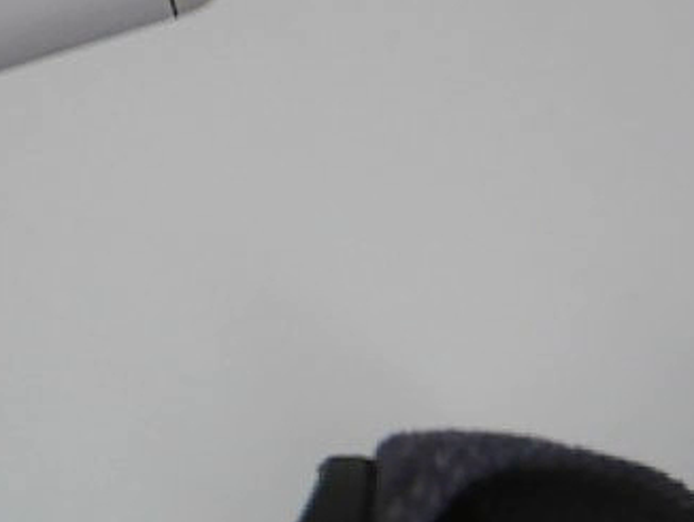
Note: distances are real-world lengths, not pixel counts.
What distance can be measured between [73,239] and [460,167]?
26.4 cm

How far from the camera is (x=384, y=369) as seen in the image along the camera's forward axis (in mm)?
603

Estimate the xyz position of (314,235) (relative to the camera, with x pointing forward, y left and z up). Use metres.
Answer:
(0.684, 0.021, 0.017)

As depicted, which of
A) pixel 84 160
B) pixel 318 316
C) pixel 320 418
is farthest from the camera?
pixel 84 160

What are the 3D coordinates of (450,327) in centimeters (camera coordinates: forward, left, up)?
(61.9, -6.1, -3.9)

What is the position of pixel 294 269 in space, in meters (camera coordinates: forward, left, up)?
(0.664, 0.033, -0.005)

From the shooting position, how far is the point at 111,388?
61.2 cm

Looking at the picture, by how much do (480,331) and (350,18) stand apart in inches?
13.73

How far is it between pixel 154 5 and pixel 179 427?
45.4cm

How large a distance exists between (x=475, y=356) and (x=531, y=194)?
0.142 meters

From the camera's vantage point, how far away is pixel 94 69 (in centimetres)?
83.9

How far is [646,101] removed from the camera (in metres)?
0.747

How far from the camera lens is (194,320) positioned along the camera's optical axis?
642 millimetres

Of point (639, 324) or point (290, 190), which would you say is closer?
point (639, 324)

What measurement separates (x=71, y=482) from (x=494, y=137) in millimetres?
365

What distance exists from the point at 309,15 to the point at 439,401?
1.331 ft

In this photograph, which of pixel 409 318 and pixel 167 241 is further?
pixel 167 241

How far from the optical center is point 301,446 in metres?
0.572

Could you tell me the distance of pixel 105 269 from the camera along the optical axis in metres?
0.680

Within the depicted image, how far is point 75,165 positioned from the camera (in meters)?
0.757

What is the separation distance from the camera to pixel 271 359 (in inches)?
24.24

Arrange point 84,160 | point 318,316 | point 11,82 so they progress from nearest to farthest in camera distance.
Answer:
point 318,316 < point 84,160 < point 11,82
